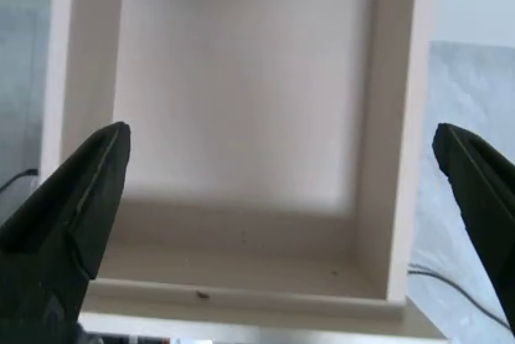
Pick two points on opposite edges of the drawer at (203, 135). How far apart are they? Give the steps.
Real size ≈ 36.0 cm
Opposite edges: (44, 133), (420, 138)
Size in the image = √((420 − 44)² + (138 − 133)²) = 376 px
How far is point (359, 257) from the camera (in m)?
0.481
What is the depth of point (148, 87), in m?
0.526
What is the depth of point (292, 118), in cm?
53.2
